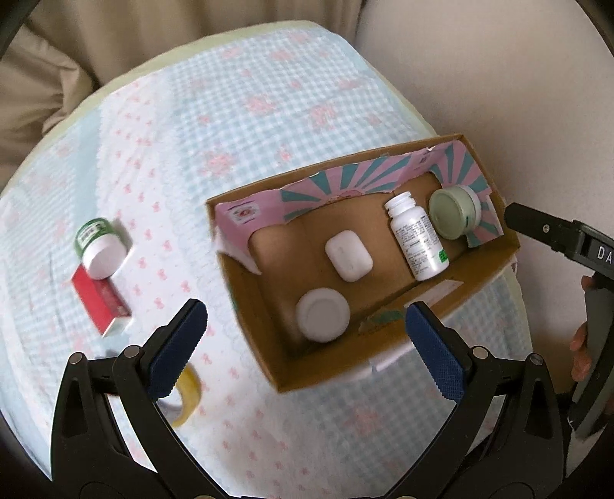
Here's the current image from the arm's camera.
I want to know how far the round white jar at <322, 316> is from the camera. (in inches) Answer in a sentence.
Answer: Looking through the camera, the round white jar at <322, 316> is about 8.7 inches away.
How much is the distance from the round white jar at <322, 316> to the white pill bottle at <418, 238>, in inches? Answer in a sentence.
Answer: Measured point to point, the round white jar at <322, 316> and the white pill bottle at <418, 238> are 5.5 inches apart.
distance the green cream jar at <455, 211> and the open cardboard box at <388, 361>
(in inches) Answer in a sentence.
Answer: The segment joining the green cream jar at <455, 211> and the open cardboard box at <388, 361> has a length of 7.7 inches.
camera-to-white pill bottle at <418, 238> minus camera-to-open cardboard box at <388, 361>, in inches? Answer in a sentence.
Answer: Relative to the open cardboard box at <388, 361>, the white pill bottle at <418, 238> is further back by 3.1 inches.
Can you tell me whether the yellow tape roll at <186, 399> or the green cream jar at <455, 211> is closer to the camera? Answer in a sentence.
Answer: The yellow tape roll at <186, 399> and the green cream jar at <455, 211> differ in depth, and the closer of them is the yellow tape roll.
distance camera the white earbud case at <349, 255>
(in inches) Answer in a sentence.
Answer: The camera sees the white earbud case at <349, 255> at a depth of 10.6 inches.
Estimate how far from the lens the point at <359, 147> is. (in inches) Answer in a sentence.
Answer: The depth at the point at <359, 147> is 13.1 inches.
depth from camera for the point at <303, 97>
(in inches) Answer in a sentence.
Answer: The distance from the camera to the point at <303, 97> is 13.7 inches.
